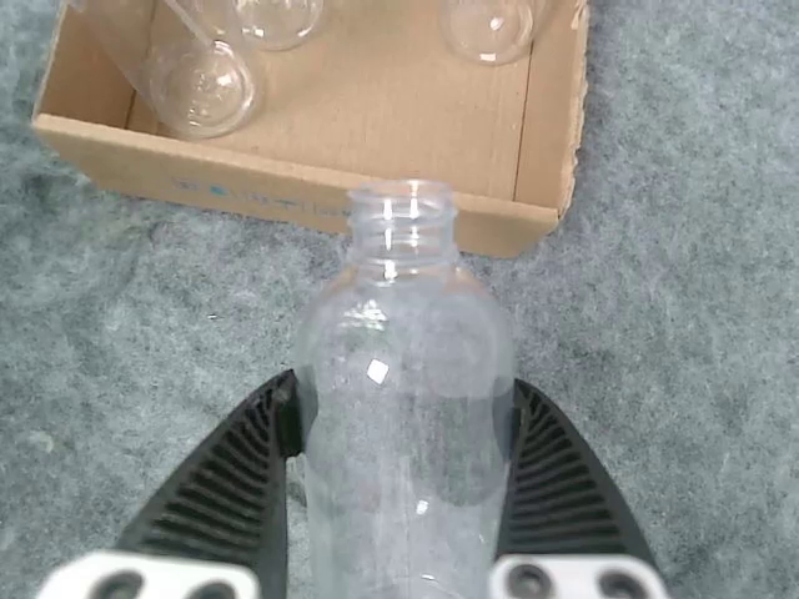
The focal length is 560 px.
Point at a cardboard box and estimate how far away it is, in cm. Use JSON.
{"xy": [372, 100], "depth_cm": 22.7}
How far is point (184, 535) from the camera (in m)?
0.080
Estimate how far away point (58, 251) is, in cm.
20.6
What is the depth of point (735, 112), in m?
0.248
